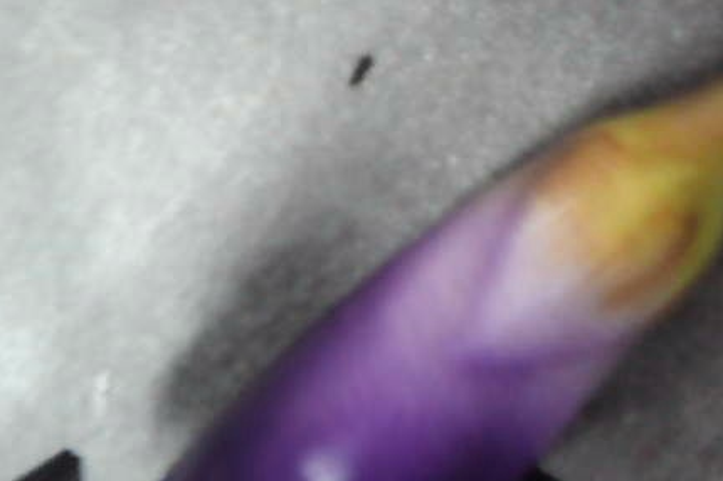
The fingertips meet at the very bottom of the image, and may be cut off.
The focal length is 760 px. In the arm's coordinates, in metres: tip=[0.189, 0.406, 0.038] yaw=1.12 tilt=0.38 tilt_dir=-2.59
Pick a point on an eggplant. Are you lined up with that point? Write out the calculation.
Eggplant: at (404, 444)
Going straight down, the gripper lands at: (286, 472)
Gap right in the picture ≈ 0.023 m
Gap up in the picture ≈ 0.019 m
Picture right, in the arm's axes = (cos(yaw), sin(yaw)) = (cos(1.12), sin(1.12)) = (0.436, 0.900)
Picture up, in the arm's axes = (-sin(yaw), cos(yaw)) = (-0.900, 0.436)
Move = gap right × picture right + gap up × picture up = 0.023 × (0.436, 0.900) + 0.019 × (-0.900, 0.436) = (-0.007, 0.029) m
Goal = tip + move = (0.189, 0.406) + (-0.007, 0.029) = (0.182, 0.435) m
Length of the move = √((-0.007)² + 0.029²) = 0.030 m
Lined up (within 0.02 m)? 0.030 ≥ 0.02, so no
